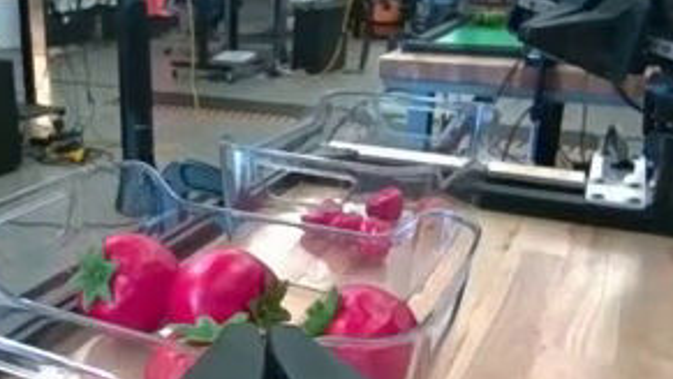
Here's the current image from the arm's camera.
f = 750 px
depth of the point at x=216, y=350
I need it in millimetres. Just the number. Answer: 93
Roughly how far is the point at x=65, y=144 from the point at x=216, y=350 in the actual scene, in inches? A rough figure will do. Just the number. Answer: 159
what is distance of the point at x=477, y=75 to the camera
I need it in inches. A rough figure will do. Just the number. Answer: 70
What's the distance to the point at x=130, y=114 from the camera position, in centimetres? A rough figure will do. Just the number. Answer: 325
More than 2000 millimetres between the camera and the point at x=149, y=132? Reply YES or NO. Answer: YES
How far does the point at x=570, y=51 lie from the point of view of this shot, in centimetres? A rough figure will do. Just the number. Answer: 56
